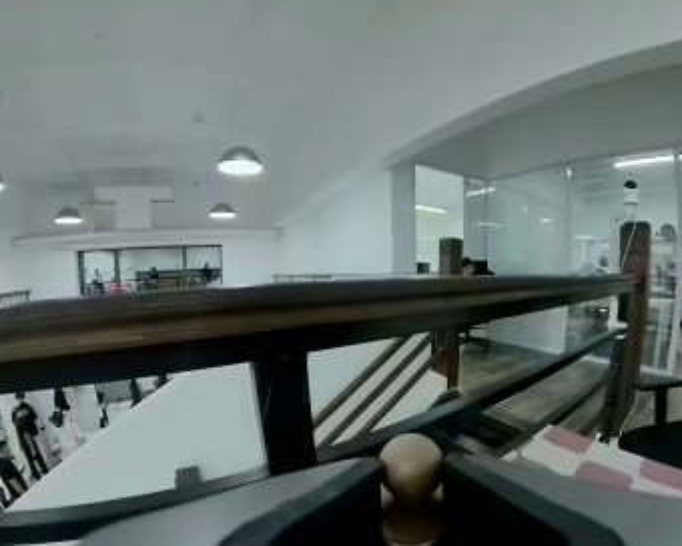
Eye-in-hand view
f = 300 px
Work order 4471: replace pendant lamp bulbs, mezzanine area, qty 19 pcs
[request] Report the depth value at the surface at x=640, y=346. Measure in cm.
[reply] 104 cm.
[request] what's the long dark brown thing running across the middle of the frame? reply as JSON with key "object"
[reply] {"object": "railing"}
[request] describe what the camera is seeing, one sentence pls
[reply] A view from an upper level of a white indoor space, with a dark railing in front, glass-walled rooms on the right, dome-shaped ceiling lamps, and people on the floor below at left.
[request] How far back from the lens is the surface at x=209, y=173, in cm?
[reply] 542 cm.
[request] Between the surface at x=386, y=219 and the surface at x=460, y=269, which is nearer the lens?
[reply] The surface at x=460, y=269.
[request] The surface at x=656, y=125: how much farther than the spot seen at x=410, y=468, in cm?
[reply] 154 cm.
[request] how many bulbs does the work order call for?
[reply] 19 pcs
